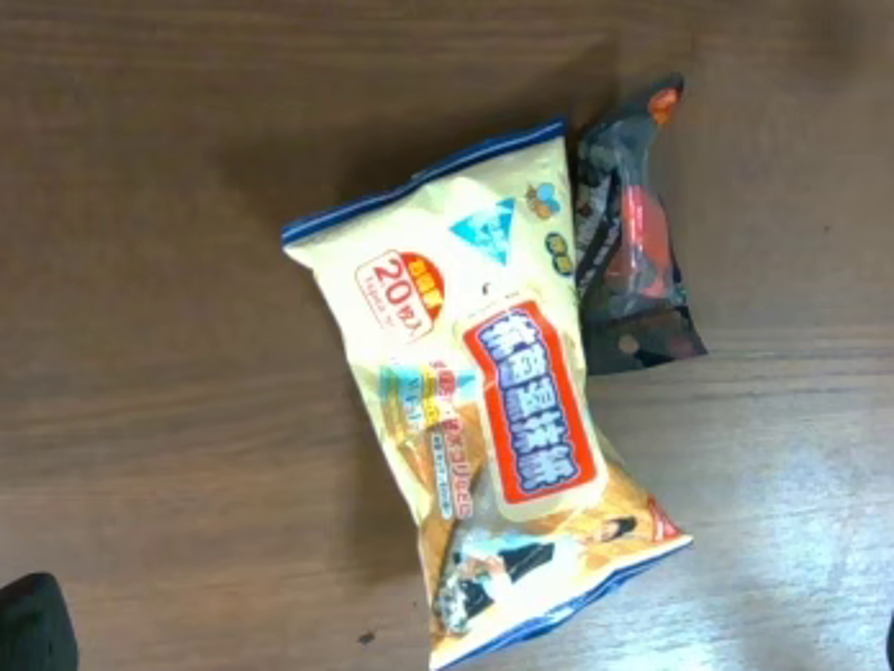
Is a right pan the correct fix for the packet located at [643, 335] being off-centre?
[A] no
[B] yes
[B] yes
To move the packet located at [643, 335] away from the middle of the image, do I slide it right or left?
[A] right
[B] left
[A] right
